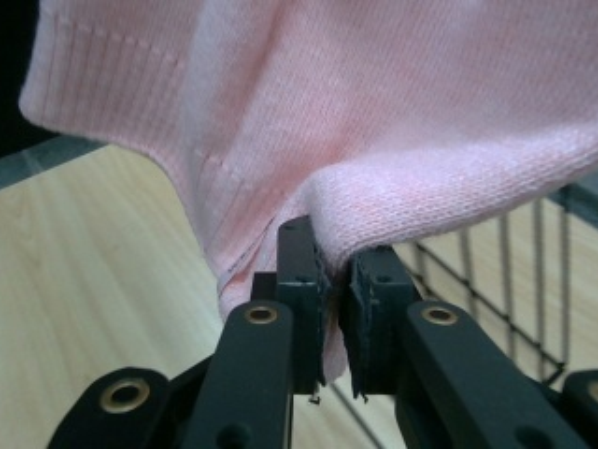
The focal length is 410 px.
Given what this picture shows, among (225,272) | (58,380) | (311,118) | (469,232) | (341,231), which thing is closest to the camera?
(341,231)

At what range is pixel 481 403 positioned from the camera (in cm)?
5.2

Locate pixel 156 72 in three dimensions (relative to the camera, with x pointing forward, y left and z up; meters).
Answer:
(0.149, 0.053, 0.056)

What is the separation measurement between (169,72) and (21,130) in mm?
1447

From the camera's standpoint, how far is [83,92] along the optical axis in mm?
149

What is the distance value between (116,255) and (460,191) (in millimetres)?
386

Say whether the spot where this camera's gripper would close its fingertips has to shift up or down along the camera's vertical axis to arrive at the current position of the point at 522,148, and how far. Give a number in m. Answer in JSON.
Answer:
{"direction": "up", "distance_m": 0.023}

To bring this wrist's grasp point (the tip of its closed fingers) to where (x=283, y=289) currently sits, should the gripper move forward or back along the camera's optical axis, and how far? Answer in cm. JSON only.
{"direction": "back", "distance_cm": 3.4}

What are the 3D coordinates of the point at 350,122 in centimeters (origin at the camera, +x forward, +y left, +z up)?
(12.7, -1.6, 3.2)

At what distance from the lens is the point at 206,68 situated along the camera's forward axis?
0.130m

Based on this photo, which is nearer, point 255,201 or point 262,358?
point 262,358

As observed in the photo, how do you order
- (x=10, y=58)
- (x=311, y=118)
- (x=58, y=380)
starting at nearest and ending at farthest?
(x=311, y=118), (x=58, y=380), (x=10, y=58)

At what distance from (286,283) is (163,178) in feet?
1.417

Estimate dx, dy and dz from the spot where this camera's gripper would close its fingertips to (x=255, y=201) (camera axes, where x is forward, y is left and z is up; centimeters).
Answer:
(3.5, 2.3, 1.5)

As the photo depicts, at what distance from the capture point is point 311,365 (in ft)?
0.262

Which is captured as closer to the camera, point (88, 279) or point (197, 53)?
point (197, 53)

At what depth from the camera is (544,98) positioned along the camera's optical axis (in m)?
0.087

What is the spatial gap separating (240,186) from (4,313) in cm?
34.4

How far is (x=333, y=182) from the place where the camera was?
10.7 centimetres

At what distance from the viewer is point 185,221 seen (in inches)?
16.99

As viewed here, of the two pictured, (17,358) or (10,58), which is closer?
(17,358)

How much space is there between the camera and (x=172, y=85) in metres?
0.151

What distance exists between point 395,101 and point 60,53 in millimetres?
113

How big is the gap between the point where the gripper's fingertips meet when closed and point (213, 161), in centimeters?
6.0

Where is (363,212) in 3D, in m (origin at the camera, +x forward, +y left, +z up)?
(0.093, -0.015, 0.003)

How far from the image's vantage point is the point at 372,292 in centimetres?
7.8

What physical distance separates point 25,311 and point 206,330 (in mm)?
172
